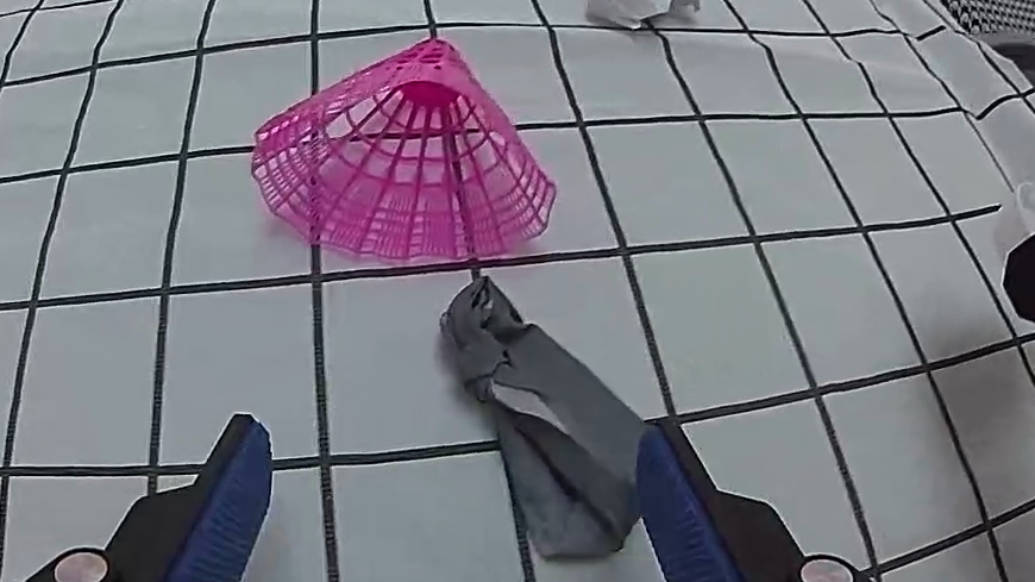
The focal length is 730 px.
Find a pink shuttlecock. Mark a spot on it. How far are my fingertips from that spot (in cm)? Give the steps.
Where the fingertips would meet: pixel (455, 435), depth ~ 13.1 cm
Pink shuttlecock: pixel (405, 164), depth ~ 19.7 cm
Ahead = object depth - fingertip depth = 19.7 - 13.1 = 6.6 cm
Right of the fingertips ~ -1.4 cm
Down from the fingertips ~ -5.7 cm
Straight-line distance = sqrt(ahead**2 + right**2 + down**2) = sqrt(6.6**2 + (-1.4)**2 + (-5.7)**2) = 8.8 cm
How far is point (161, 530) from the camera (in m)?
0.08
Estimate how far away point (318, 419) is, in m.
0.16
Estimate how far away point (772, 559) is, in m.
0.08
